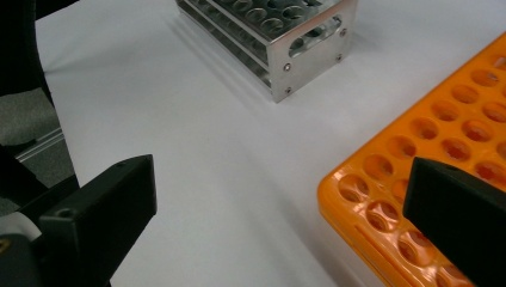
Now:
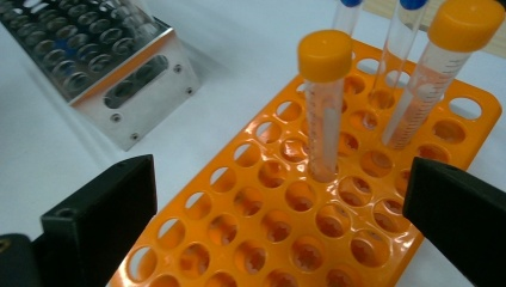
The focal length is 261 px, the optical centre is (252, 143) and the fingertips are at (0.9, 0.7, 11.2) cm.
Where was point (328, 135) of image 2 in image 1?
out of view
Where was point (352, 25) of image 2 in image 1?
out of view
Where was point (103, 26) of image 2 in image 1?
out of view
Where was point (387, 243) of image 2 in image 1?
out of view
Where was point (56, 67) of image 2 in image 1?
[248, 13]
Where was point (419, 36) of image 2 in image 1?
out of view
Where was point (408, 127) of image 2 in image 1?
out of view
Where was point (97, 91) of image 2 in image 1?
[291, 36]
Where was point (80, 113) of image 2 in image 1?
[270, 53]
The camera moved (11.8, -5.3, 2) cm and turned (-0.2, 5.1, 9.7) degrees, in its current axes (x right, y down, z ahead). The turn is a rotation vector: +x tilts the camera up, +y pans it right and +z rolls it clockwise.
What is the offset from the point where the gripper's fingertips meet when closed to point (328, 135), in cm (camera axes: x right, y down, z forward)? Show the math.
In image 1: out of view, so can't triangulate
Depth by eye ≈ 12.8 cm
Right of the camera = (x - centre x) · depth / focal length = (328 - 252) · 12.8 / 261 = 3.7 cm
Down from the camera = (y - centre y) · depth / focal length = (135 - 143) · 12.8 / 261 = -0.4 cm
Offset = (right, down, depth) - fingertips = (3.7, -0.4, 12.8) - (0.9, 0.7, 11.2) = (2.8, -1.1, 1.6) cm
Between the fingers? no
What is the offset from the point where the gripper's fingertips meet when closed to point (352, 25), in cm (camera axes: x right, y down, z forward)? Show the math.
In image 1: out of view, so can't triangulate
Depth by eye ≈ 15.5 cm
Right of the camera = (x - centre x) · depth / focal length = (352 - 252) · 15.5 / 261 = 5.9 cm
Down from the camera = (y - centre y) · depth / focal length = (25 - 143) · 15.5 / 261 = -7.0 cm
Offset = (right, down, depth) - fingertips = (5.9, -7.0, 15.5) - (0.9, 0.7, 11.2) = (5.0, -7.7, 4.3) cm
Between the fingers? no
